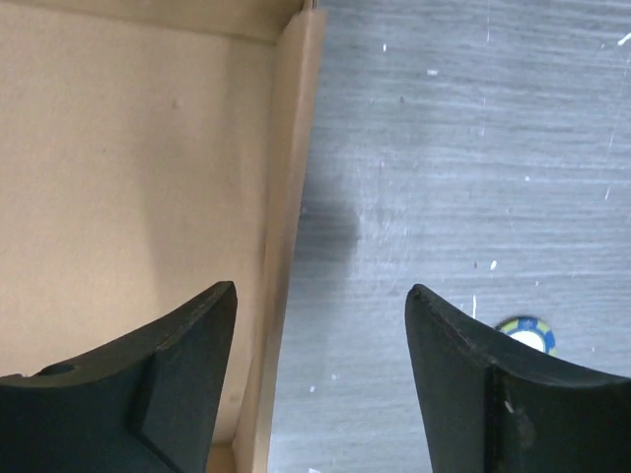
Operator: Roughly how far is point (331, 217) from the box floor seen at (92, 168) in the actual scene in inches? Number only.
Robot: 3.8
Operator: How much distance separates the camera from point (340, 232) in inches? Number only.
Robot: 7.2
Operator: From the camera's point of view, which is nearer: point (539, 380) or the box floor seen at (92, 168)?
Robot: point (539, 380)
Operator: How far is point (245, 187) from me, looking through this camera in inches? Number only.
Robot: 6.8
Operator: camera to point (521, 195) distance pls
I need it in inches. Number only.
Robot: 7.5
